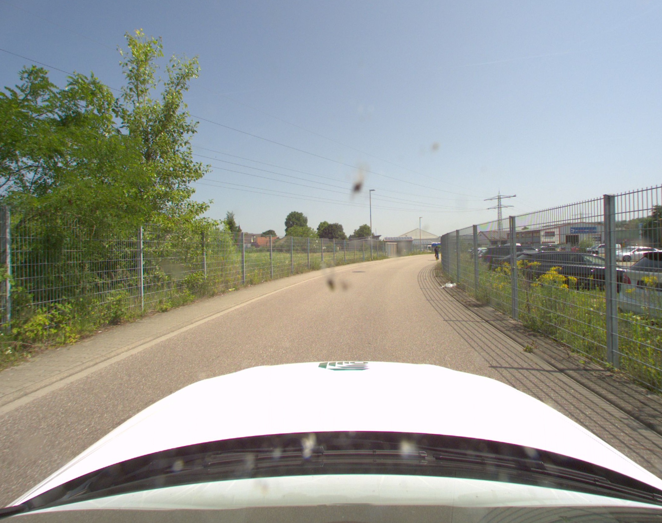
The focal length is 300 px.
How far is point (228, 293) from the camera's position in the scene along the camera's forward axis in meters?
10.1

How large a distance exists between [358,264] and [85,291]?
2071 centimetres

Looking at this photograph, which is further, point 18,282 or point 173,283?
point 173,283

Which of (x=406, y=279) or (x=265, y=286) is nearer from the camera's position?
(x=265, y=286)

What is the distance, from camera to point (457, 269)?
36.4 feet

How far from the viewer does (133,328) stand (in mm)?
5817

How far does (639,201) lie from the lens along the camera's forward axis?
3.13m

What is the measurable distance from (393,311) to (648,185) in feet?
16.3

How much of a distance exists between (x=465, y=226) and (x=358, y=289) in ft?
13.6

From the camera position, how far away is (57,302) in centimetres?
561

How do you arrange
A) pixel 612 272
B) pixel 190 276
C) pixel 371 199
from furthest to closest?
1. pixel 371 199
2. pixel 190 276
3. pixel 612 272

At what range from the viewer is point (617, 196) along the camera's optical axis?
3.39 m

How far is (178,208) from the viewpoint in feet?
30.4

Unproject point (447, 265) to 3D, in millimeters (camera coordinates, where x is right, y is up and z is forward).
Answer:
(5273, -169, 13573)

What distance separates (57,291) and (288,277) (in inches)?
380

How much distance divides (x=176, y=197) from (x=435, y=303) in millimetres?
7474

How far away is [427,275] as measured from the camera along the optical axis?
16.0m

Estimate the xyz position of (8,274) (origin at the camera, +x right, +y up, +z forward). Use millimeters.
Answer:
(-3975, -155, 3890)

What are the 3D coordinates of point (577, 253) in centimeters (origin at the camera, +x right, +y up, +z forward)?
(341, 11, 412)

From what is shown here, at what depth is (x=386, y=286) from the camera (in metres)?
11.7

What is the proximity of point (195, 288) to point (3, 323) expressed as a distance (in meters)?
5.22

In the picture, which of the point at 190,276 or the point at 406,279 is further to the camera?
the point at 406,279

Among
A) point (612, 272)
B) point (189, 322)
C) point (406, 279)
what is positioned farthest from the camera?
point (406, 279)
